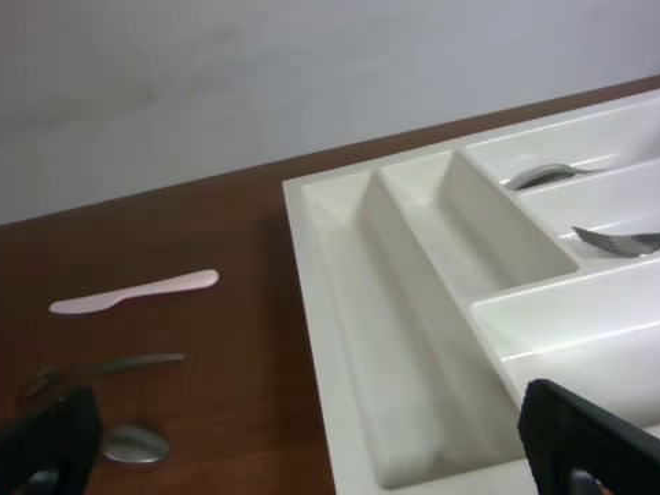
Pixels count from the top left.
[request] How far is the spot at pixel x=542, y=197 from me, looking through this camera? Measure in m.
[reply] 0.362 meters
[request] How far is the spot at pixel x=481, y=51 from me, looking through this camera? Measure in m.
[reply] 0.566 meters
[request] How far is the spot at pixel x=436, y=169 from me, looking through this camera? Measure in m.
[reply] 0.438 meters
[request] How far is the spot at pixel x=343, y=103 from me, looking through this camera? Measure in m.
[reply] 0.579 meters
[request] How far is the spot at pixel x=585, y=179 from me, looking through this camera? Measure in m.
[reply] 0.358 meters
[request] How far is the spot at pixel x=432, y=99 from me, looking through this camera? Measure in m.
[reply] 0.590 meters
